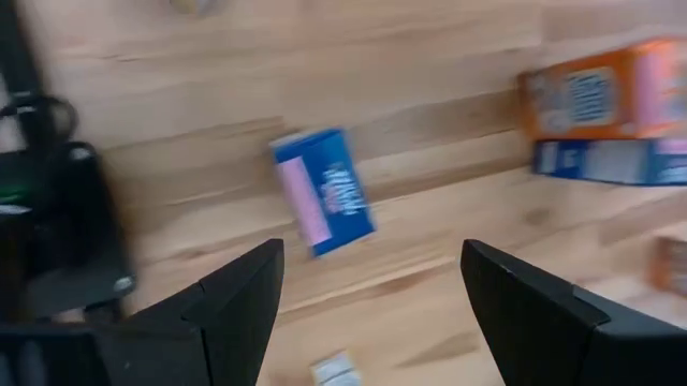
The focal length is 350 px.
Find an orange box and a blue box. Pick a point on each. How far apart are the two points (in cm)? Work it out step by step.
Orange box: at (602, 97), depth: about 29.6 cm
Blue box: at (320, 181), depth: about 21.2 cm
Offset in the image plane: about 24.9 cm
Depth offset = 29.6 - 21.2 = 8.4 cm
Straight-line distance = sqrt(offset in the image plane^2 + depth offset^2) = sqrt(24.9^2 + 8.4^2) = 26.3 cm
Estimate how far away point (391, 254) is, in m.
0.37
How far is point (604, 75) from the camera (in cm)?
29.0
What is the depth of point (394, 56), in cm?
33.7
